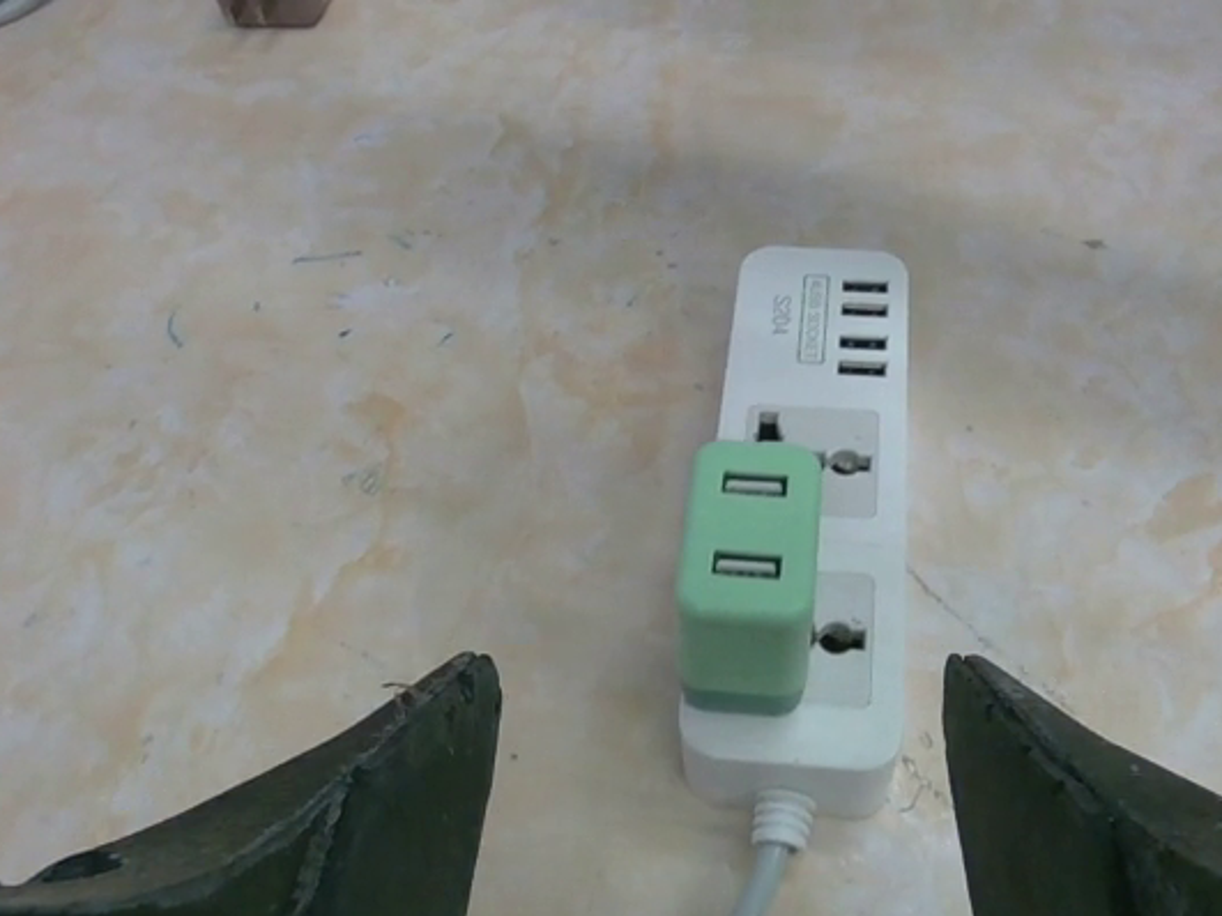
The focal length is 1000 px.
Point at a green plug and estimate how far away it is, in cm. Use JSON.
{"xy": [746, 576], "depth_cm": 18.4}
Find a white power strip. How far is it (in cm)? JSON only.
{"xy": [813, 385], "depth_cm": 26.4}
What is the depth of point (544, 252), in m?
0.34
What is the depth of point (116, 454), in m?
0.30
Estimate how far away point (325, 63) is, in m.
0.41
